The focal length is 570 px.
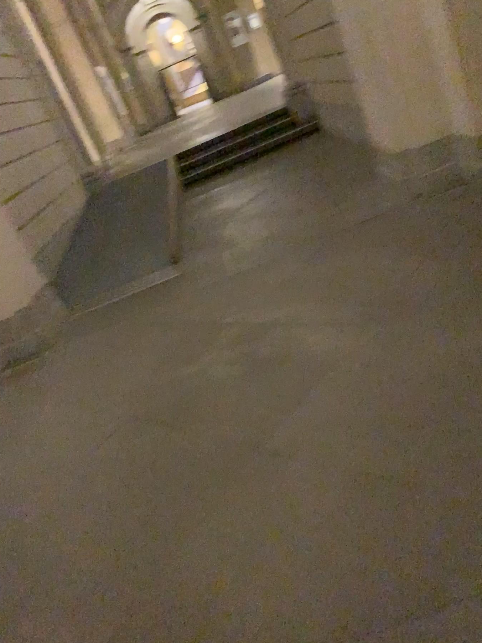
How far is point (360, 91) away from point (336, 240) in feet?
3.33

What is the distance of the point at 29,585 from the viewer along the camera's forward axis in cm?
190

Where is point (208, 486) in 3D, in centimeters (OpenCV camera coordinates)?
(-11, 58, 199)

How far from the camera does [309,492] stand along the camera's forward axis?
179 centimetres

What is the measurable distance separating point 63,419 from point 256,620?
1748 millimetres

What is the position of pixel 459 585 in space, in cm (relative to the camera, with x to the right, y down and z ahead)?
(51, 61, 133)

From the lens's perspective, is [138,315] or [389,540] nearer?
[389,540]

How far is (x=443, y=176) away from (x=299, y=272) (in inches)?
45.4

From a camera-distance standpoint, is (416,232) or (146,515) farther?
(416,232)

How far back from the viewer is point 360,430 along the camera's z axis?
1952 mm

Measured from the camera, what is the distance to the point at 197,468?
210 centimetres

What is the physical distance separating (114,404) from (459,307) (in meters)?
1.68

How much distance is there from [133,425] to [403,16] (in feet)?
8.98

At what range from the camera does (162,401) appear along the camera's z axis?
105 inches

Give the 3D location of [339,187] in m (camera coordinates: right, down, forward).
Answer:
(0.81, -1.11, 4.67)

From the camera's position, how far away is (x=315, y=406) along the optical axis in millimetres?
2173

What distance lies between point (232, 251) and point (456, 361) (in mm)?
2507

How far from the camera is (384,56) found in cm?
342

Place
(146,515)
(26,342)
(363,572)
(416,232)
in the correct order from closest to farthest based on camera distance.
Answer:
1. (363,572)
2. (146,515)
3. (416,232)
4. (26,342)

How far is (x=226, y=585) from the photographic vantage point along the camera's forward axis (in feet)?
5.23

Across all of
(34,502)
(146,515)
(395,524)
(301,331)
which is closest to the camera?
(395,524)

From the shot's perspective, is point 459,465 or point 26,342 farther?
point 26,342

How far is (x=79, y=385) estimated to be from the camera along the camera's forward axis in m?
3.22
